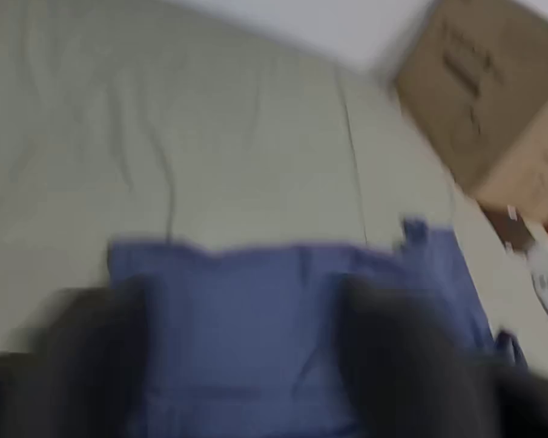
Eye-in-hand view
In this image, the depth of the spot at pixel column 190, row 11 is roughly 851 mm.
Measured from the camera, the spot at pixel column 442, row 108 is 949 mm away.
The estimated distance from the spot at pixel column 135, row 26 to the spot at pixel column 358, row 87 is 693 mm.
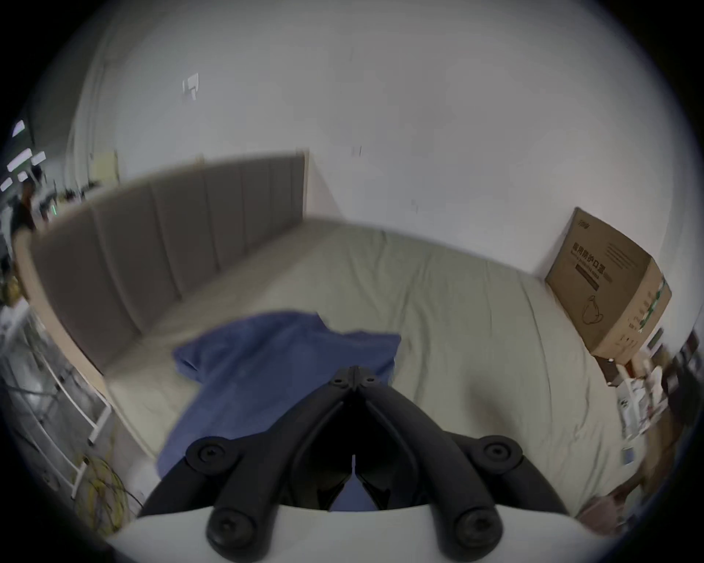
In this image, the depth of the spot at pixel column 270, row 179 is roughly 716 mm.
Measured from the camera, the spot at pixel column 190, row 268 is 467 mm away.
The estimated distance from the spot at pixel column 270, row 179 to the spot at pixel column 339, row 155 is 409 mm.
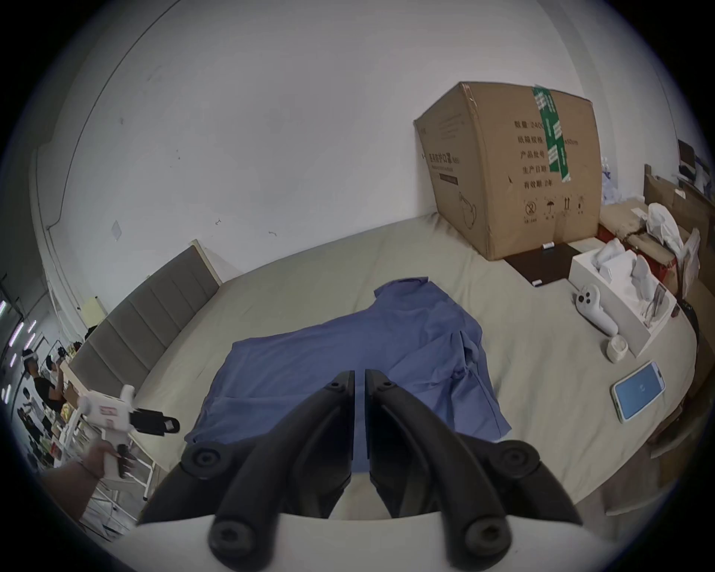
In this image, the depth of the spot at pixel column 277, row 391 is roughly 404 mm.
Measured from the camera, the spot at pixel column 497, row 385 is 267 mm away.
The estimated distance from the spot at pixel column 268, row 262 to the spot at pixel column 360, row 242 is 659 mm.
